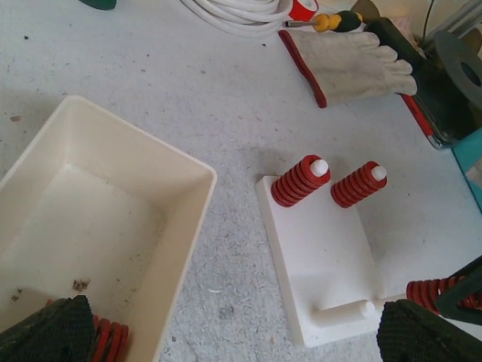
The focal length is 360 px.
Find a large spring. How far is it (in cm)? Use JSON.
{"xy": [369, 179], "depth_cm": 34.9}
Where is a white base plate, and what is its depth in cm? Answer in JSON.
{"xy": [321, 254], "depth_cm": 34.2}
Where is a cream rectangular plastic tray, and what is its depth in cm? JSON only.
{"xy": [100, 203], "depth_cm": 26.9}
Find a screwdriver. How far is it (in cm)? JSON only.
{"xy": [346, 20], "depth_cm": 57.3}
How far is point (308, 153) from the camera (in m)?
0.423
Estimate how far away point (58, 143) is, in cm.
23.6
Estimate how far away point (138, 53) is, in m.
0.361
